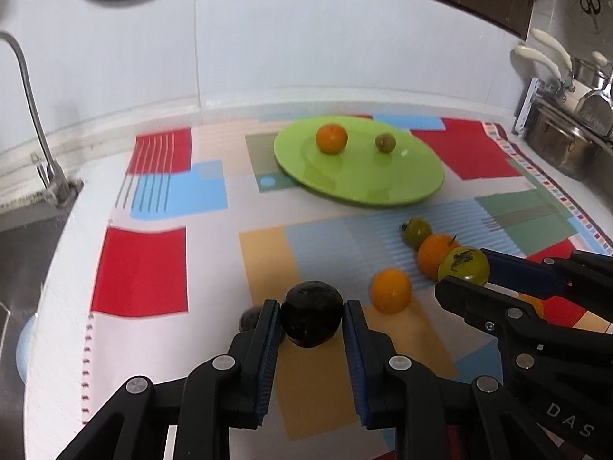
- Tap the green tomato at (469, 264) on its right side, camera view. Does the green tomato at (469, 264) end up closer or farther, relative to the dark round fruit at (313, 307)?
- Closer.
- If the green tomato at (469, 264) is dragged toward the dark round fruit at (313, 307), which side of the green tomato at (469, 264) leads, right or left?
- Left.
